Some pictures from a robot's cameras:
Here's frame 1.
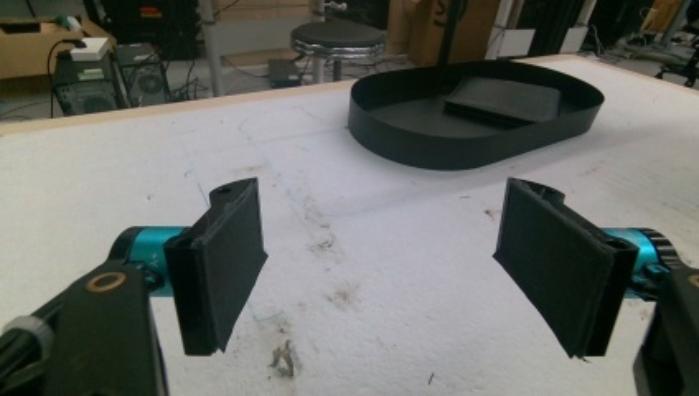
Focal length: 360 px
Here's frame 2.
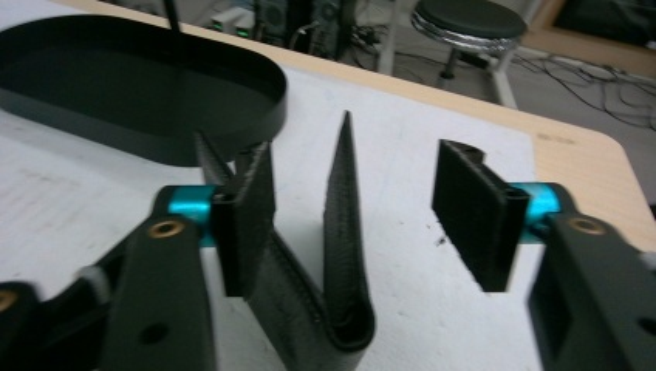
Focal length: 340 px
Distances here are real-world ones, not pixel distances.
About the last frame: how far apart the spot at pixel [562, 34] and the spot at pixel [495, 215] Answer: 2637 millimetres
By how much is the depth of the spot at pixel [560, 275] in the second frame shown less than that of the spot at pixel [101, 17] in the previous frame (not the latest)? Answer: 2108 millimetres
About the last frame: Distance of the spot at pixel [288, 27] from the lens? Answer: 1528 millimetres
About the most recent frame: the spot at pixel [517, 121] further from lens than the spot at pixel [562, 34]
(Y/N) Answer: N
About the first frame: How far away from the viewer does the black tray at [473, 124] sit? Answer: 374 millimetres
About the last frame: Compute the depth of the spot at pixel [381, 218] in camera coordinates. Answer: 247 millimetres
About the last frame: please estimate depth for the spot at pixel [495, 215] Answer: 81 millimetres
